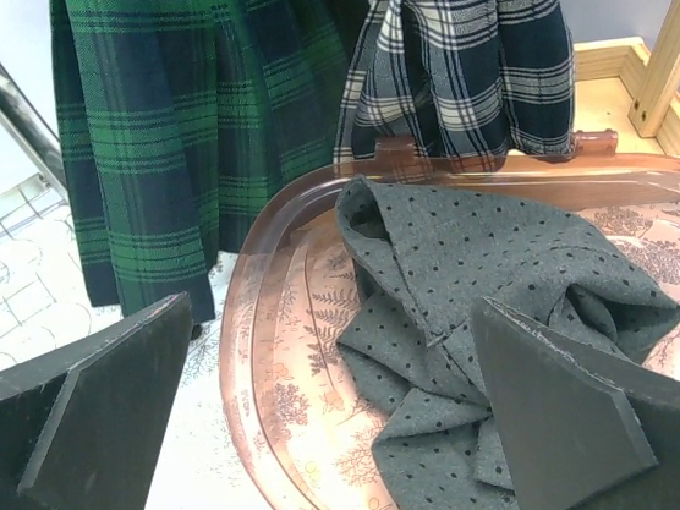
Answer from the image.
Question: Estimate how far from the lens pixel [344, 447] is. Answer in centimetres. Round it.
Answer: 40 cm

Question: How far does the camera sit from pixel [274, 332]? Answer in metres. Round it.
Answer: 0.45 m

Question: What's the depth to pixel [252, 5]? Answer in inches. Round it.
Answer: 15 in

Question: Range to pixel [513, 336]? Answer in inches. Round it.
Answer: 5 in

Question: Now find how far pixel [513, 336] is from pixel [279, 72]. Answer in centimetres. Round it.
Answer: 37 cm

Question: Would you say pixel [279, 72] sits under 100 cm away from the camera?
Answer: yes

